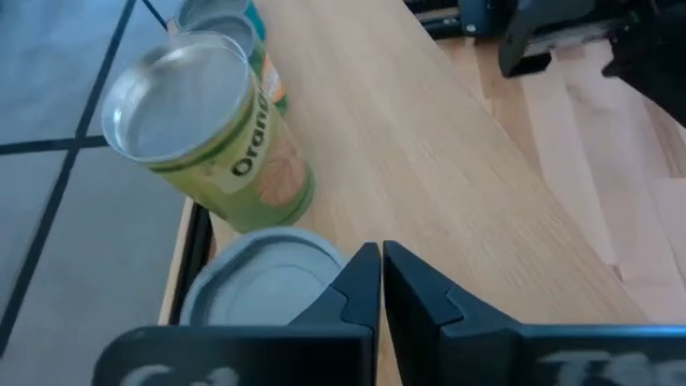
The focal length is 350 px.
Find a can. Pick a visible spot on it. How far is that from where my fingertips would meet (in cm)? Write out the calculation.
Where the fingertips would meet: at (378, 257), depth ~ 11.0 cm
Can: at (194, 122), depth ~ 14.0 cm
Forward = object depth - fingertip depth = 14.0 - 11.0 = 3.0 cm
Right of the fingertips ~ -7.2 cm
Down from the fingertips ~ -4.9 cm
Straight-line distance = sqrt(forward**2 + right**2 + down**2) = sqrt(3.0**2 + (-7.2)**2 + (-4.9)**2) = 9.2 cm
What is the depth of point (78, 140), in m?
1.803
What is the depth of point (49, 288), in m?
1.433
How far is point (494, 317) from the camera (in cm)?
6.1
